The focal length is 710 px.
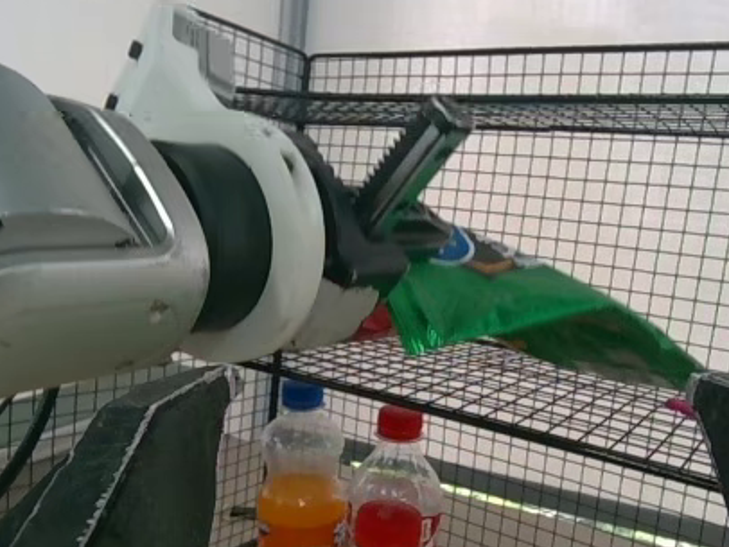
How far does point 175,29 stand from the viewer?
0.685 feet

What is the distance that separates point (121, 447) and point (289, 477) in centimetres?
38.5

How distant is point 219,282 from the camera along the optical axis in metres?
0.17

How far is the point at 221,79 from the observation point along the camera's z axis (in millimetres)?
226

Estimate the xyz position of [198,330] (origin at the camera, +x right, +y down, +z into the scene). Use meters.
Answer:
(-0.041, 0.014, 0.178)

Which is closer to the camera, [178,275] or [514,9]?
[178,275]

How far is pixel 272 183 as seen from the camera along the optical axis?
173 millimetres

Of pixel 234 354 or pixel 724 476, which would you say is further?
pixel 234 354

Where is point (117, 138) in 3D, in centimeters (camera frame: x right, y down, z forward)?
(-5.2, -2.8, 15.4)

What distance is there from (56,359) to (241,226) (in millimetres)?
48

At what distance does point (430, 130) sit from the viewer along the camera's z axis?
193 millimetres

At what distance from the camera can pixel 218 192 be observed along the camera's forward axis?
16.4 centimetres

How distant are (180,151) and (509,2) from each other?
63.2 cm

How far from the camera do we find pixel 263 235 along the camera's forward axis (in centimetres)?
17.1

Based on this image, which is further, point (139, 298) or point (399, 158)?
point (399, 158)

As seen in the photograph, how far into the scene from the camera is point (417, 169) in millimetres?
198

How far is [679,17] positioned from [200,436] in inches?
26.40

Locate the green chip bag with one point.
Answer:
(534, 303)
